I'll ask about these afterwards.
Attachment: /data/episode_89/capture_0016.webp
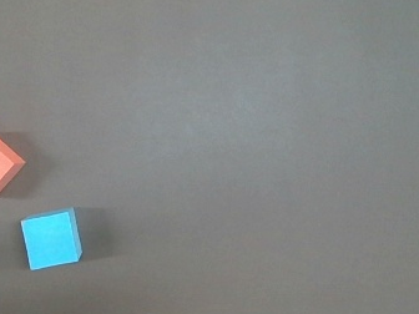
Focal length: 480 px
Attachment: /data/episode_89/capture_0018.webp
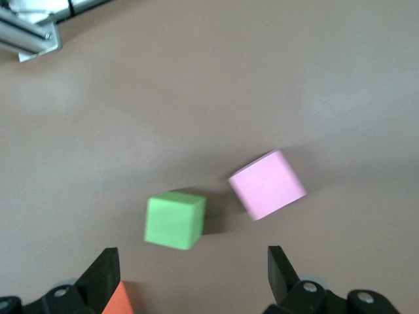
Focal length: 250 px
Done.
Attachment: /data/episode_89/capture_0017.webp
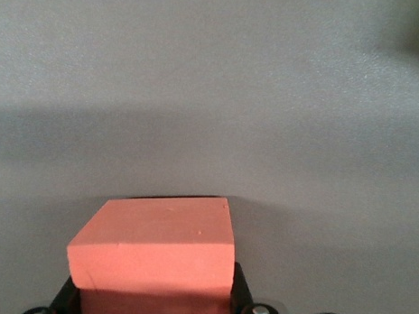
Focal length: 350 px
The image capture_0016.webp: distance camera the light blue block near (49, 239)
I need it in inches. Seen from the camera, the light blue block near (49, 239) lies at a depth of 21.5 inches.
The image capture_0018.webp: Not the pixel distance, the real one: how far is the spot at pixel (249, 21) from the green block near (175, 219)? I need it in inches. The straight-line distance between the spot at pixel (249, 21) and the green block near (175, 219) is 11.0 inches.
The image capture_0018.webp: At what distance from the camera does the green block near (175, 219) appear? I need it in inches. From where the picture was taken, the green block near (175, 219) is about 12.6 inches away.
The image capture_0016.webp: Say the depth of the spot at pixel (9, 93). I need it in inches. The spot at pixel (9, 93) lies at roughly 23.6 inches from the camera.
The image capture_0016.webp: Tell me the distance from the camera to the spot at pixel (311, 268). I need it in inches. The spot at pixel (311, 268) has a depth from the camera of 25.7 inches.
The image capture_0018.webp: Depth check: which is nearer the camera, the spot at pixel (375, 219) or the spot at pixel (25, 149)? Comparing how far the spot at pixel (375, 219) and the spot at pixel (25, 149) are from the camera, the nearer is the spot at pixel (375, 219).
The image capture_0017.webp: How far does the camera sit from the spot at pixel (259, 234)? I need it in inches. The spot at pixel (259, 234) lies at roughly 7.7 inches from the camera.
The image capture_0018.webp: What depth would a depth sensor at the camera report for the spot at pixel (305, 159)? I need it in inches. The camera is separated from the spot at pixel (305, 159) by 13.2 inches.
